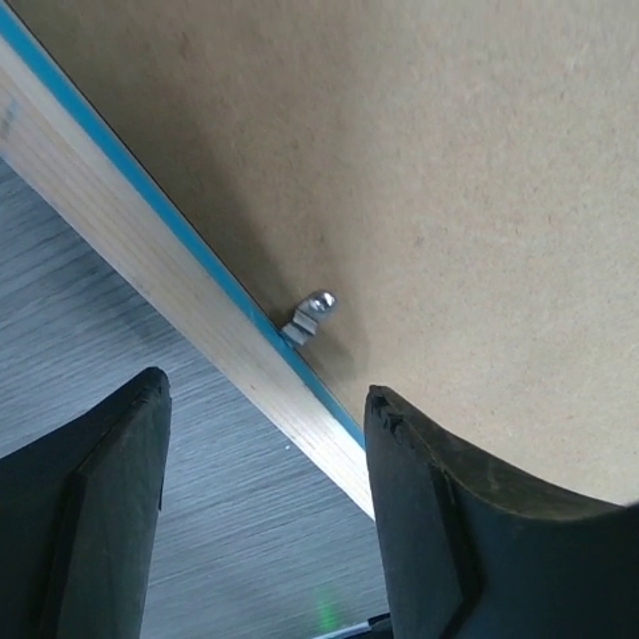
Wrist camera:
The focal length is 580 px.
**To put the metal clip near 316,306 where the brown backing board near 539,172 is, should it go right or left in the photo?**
Right.

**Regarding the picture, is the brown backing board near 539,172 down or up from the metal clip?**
Up.

